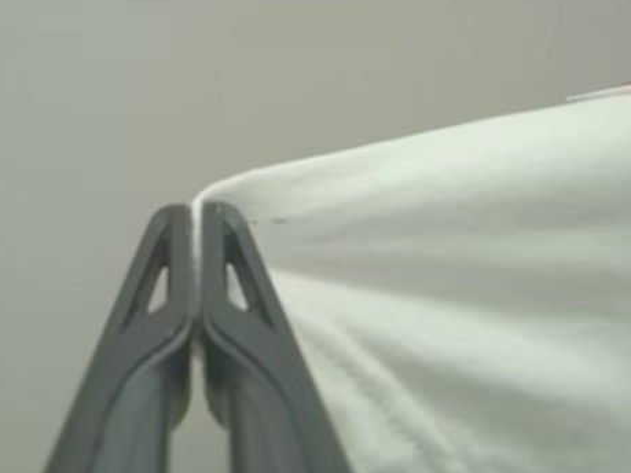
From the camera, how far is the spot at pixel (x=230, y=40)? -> Approximately 522 mm.
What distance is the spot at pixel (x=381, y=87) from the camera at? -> Roughly 591 mm from the viewpoint.
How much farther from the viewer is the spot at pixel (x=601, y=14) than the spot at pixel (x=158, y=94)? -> Looks like 136 mm.
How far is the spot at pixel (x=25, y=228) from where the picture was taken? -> About 513 mm.
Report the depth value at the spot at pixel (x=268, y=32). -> The depth is 534 mm.
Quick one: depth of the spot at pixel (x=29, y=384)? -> 559 mm, roughly.
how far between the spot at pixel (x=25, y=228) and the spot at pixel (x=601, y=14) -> Around 541 mm.
